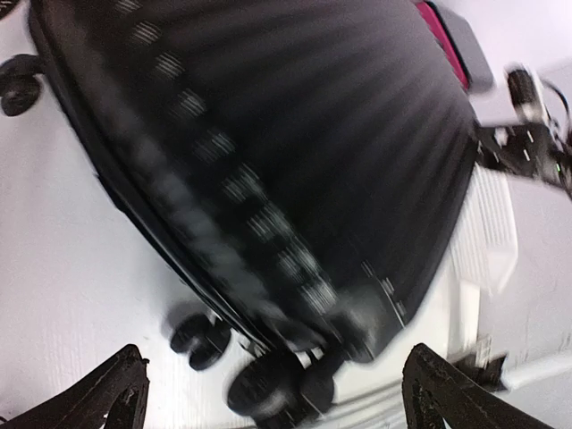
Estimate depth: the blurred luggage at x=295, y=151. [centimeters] 15.7
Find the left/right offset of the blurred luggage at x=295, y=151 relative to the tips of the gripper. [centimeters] 1.0 right
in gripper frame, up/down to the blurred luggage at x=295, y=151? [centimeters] 4.8 up
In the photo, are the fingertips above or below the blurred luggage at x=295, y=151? below
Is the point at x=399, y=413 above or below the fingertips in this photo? below
